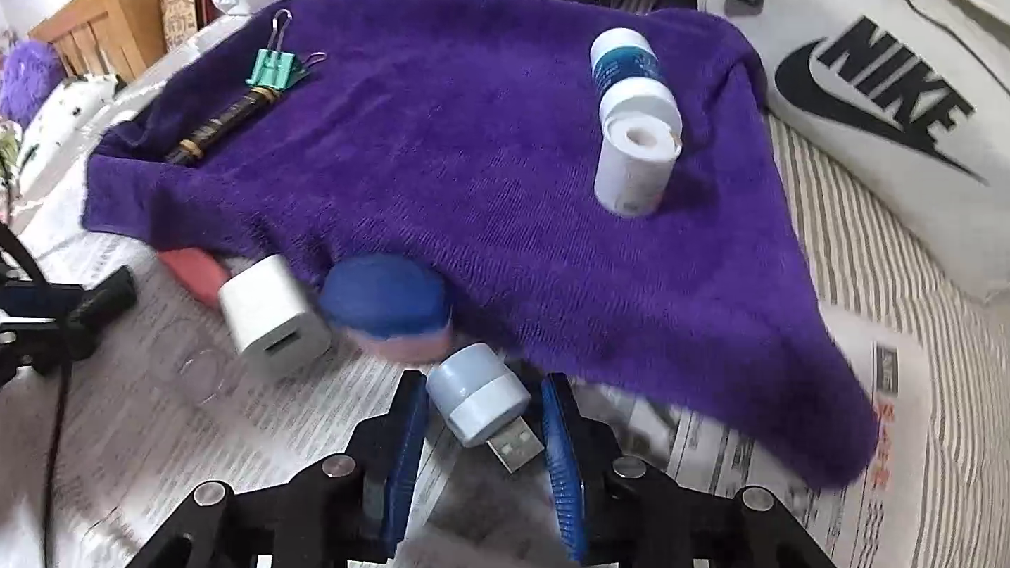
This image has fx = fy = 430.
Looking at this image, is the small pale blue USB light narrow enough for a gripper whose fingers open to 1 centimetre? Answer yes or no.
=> No
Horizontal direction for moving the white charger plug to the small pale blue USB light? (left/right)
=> Right
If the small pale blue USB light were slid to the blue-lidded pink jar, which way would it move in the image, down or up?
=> Up
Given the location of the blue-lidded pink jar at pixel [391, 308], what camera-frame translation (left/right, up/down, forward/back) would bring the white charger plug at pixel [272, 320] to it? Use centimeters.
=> 3.9 centimetres to the right, then 0.5 centimetres up, then 0.7 centimetres back
